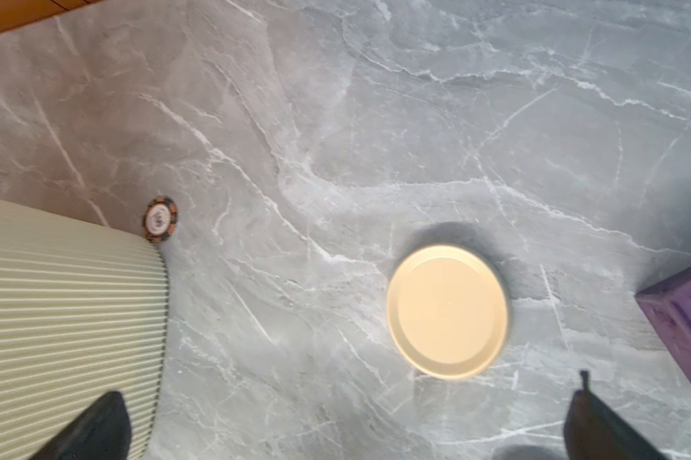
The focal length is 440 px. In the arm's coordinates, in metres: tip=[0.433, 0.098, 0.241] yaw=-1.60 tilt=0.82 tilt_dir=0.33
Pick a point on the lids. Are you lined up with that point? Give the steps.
Lids: at (447, 310)
Spot straight below the gripper: (462, 342)
Gap right in the picture ≈ -0.009 m
Gap up in the picture ≈ 0.018 m
Picture right, in the arm's axes = (cos(yaw), sin(yaw)) = (cos(-1.60), sin(-1.60)) = (-0.029, -1.000)
Picture up, in the arm's axes = (-sin(yaw), cos(yaw)) = (1.000, -0.029)
Move = gap right * picture right + gap up * picture up = -0.009 * (-0.029, -1.000) + 0.018 * (1.000, -0.029) = (0.018, 0.008) m
Target = tip + move = (0.433, 0.098) + (0.018, 0.008) = (0.451, 0.106) m
Distance to move = sqrt(0.018^2 + 0.008^2) = 0.01970 m
Lined up (within 0.02 m)? 0.01970 < 0.02, so yes
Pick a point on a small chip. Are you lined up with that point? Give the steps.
Small chip: at (160, 219)
Spot straight below the gripper: (462, 342)
Gap right in the picture ≈ -0.275 m
Gap up in the picture ≈ 0.091 m
Picture right, in the arm's axes = (cos(yaw), sin(yaw)) = (cos(-1.60), sin(-1.60)) = (-0.029, -1.000)
Picture up, in the arm's axes = (-sin(yaw), cos(yaw)) = (1.000, -0.029)
Move = gap right * picture right + gap up * picture up = -0.275 * (-0.029, -1.000) + 0.091 * (1.000, -0.029) = (0.099, 0.272) m
Target = tip + move = (0.433, 0.098) + (0.099, 0.272) = (0.532, 0.370) m
Distance to move = sqrt(0.099^2 + 0.272^2) = 0.289 m
Lined up (within 0.02 m)? 0.289 >= 0.02, so no
